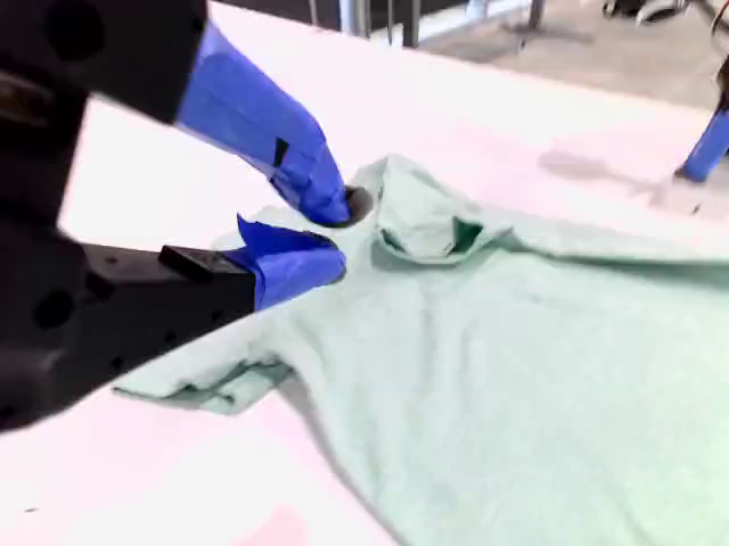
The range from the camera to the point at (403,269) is 252 mm.
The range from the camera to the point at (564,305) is 230 mm.
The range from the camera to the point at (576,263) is 247 mm.
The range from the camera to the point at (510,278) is 244 mm.
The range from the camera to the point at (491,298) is 239 mm.
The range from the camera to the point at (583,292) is 233 mm.
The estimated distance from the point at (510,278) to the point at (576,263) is 34 mm.
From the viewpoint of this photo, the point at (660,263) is 237 mm away.
